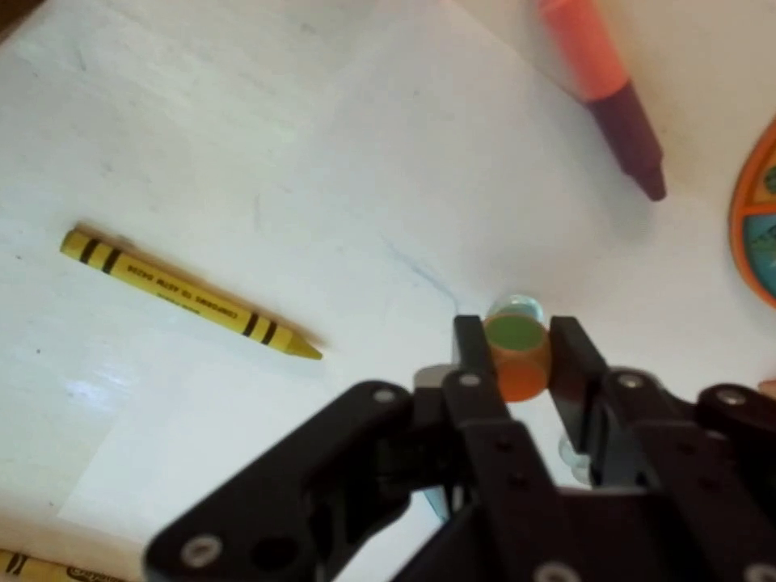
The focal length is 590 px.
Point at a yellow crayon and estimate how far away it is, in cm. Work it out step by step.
Pixel: (86, 249)
Edge pixels: (64, 238), (321, 356)
Apparent size = sqrt((321 - 64)^2 + (356 - 238)^2) = 283 px
Actual size ≈ 8.5 cm
Distance from the camera = focal length * actual size / apparent size = 590 * 8.5 / 283 = 17.7 cm
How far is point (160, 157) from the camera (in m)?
0.162
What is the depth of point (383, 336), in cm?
20.1
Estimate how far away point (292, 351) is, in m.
0.198
